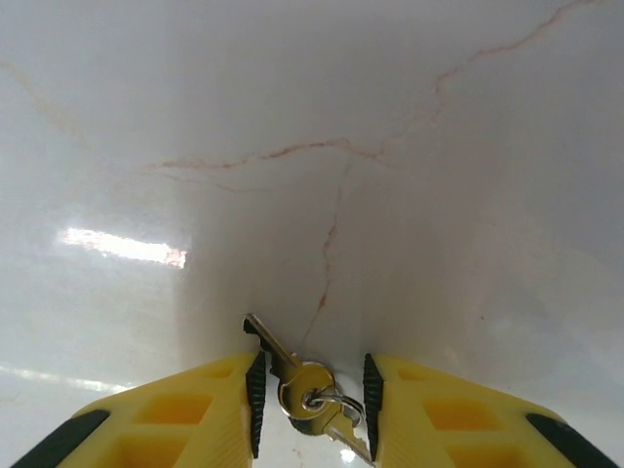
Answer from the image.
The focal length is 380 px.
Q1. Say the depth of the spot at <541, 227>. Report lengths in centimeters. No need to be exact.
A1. 8 centimeters

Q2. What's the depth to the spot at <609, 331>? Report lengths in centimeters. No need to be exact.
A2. 9 centimeters

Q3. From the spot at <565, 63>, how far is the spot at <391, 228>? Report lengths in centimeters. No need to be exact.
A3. 4 centimeters

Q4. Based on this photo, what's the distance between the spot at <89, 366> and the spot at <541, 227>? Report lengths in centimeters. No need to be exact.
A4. 11 centimeters

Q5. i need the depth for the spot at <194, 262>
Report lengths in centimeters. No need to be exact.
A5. 8 centimeters

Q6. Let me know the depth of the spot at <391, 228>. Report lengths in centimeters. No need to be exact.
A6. 8 centimeters

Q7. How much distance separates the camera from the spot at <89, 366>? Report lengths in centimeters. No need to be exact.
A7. 9 centimeters

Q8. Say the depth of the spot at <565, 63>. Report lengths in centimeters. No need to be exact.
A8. 7 centimeters

